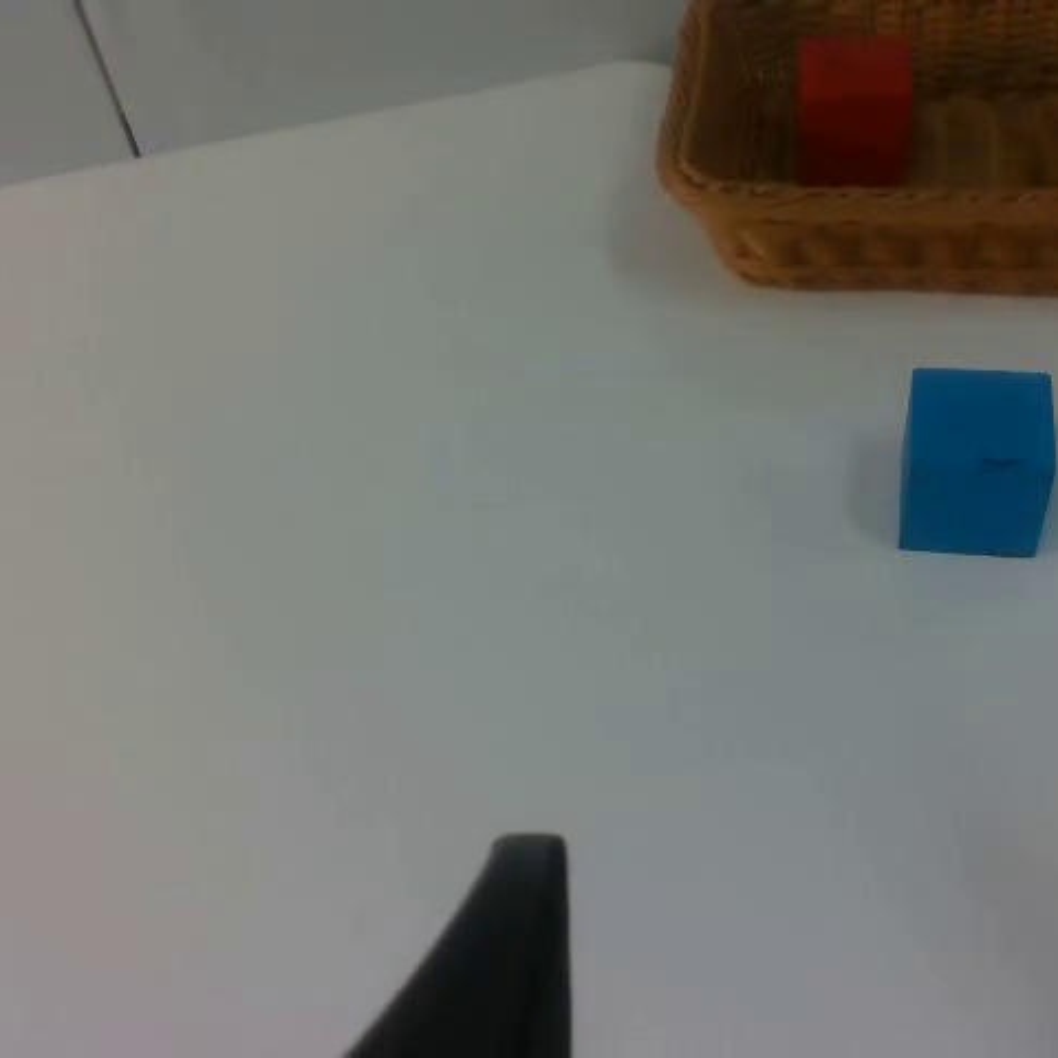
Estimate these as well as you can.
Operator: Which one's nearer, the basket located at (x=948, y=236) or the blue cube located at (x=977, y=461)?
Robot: The blue cube.
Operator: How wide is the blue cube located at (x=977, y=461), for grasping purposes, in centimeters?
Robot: About 5 cm.
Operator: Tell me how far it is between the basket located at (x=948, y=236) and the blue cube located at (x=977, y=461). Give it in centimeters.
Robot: About 13 cm.
